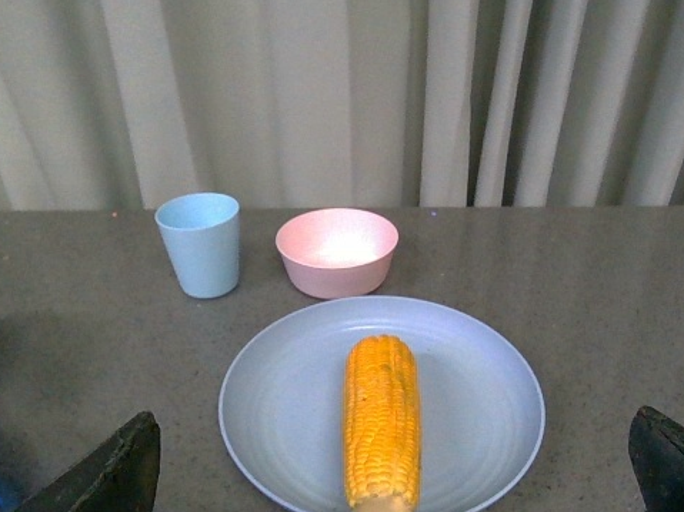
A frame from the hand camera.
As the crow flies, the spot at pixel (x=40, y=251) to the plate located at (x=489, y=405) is 518 mm.
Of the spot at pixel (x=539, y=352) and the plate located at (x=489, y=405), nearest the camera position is the plate located at (x=489, y=405).
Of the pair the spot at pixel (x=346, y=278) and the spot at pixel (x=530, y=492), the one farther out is the spot at pixel (x=346, y=278).
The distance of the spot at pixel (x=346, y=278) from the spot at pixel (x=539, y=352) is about 181 mm.
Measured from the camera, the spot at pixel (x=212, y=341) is 495 mm away.
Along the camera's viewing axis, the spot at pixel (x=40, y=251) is 642 mm out.
